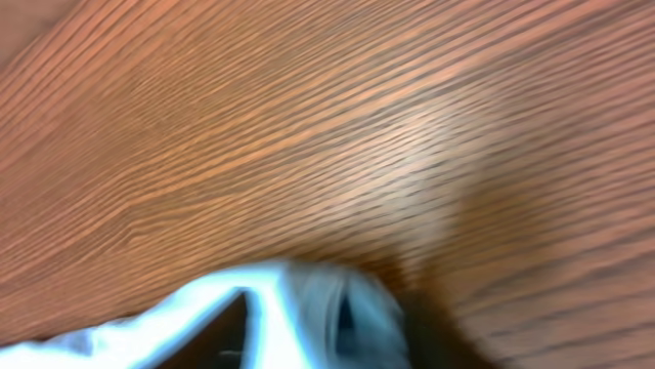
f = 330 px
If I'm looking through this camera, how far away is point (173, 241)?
20.4cm
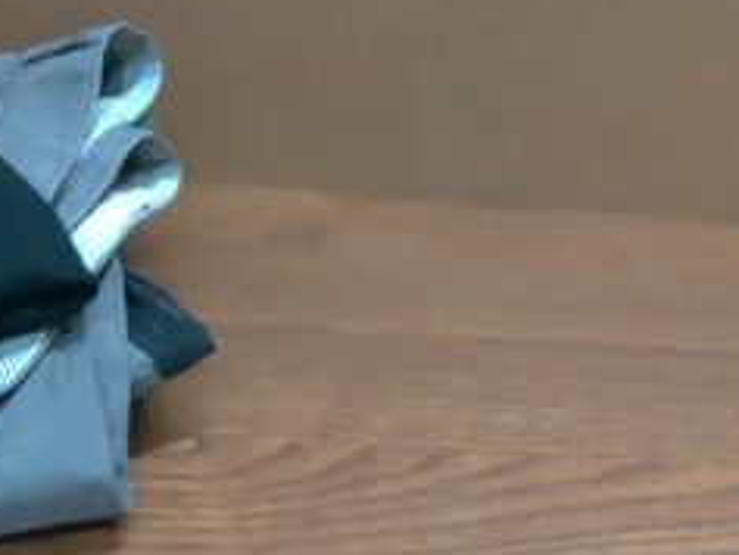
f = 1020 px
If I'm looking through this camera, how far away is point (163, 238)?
55.8cm
